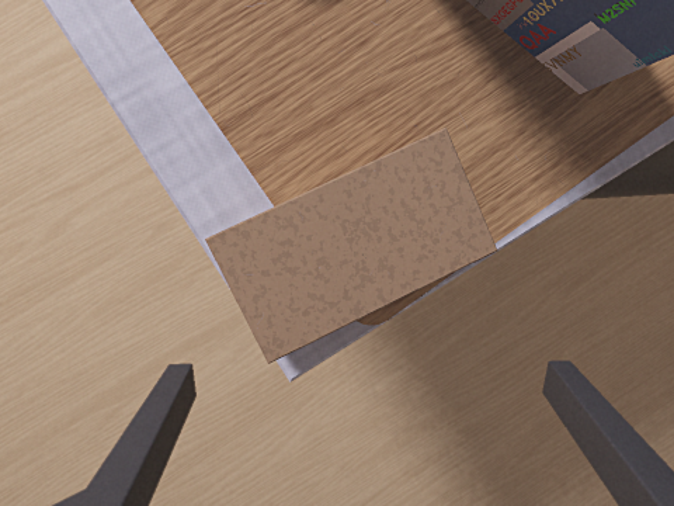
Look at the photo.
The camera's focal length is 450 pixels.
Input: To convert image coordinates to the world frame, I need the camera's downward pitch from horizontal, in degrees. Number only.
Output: 82
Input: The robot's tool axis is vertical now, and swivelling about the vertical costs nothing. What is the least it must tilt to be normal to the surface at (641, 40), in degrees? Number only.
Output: 90
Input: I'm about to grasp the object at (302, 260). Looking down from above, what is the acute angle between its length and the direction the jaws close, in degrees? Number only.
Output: 25
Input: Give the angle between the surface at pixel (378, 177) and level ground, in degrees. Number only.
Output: 0
